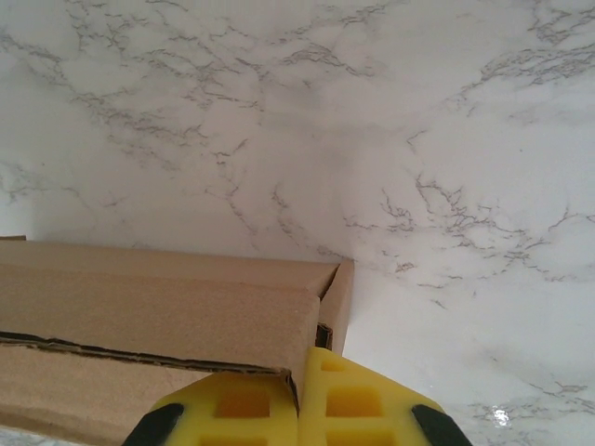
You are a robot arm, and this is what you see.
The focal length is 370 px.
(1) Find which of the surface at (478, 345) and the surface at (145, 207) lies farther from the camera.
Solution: the surface at (145, 207)
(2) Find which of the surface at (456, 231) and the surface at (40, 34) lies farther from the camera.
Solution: the surface at (40, 34)
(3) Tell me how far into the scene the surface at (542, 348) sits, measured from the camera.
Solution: 23.9 cm
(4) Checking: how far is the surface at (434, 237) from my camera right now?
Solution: 24.9 cm
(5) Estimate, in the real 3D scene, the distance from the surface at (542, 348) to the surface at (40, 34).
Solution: 45.6 cm
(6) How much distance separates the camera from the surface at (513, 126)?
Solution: 23.3 cm
